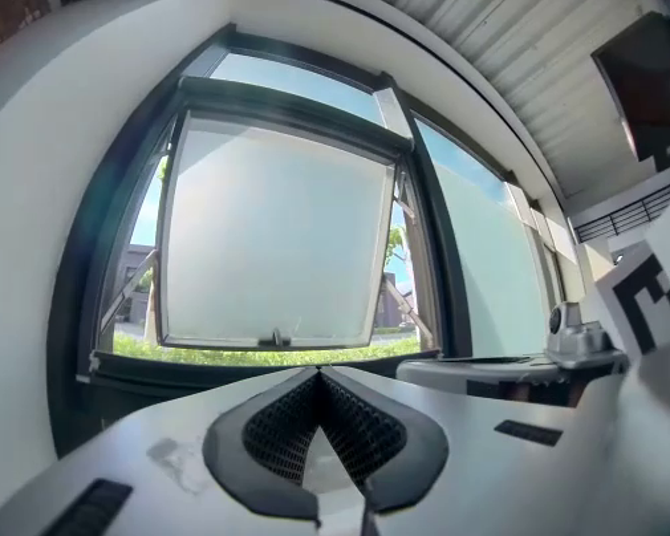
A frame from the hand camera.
What is the depth value of point (352, 328)? 83.1 cm.
What's the straight distance from point (311, 174) over to point (336, 139)? 16.0 cm.
Has point (287, 288) got more than 46 cm of space between it and the camera? Answer yes or no. Yes.
ok so point (389, 104) and point (220, 309), which one is further away from the camera in this shot Point (389, 104).
Depth-wise, point (453, 292) or point (311, 174): which comes first? Point (453, 292).
Work out how far point (336, 139) is from the camera's viewpoint. 66.0 cm.
Estimate the distance that separates point (220, 309) and point (453, 292). 73.9 cm.
